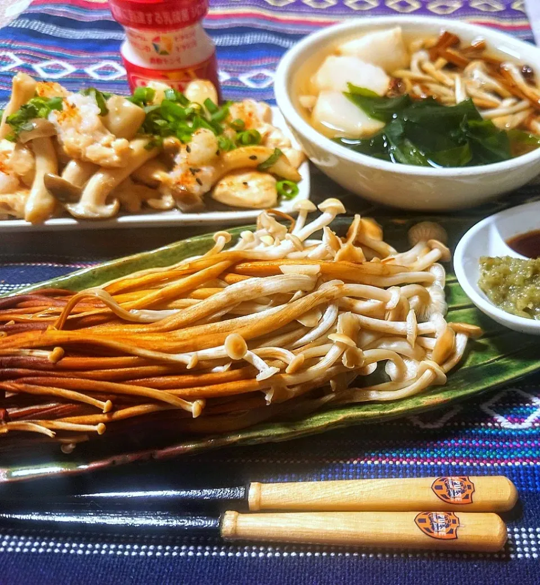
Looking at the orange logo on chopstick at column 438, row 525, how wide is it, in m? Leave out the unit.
0.008
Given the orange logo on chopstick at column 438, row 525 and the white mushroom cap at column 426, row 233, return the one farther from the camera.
white mushroom cap
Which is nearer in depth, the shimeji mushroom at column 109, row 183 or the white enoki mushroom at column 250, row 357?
white enoki mushroom
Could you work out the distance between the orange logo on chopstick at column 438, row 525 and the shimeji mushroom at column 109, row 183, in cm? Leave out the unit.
17.7
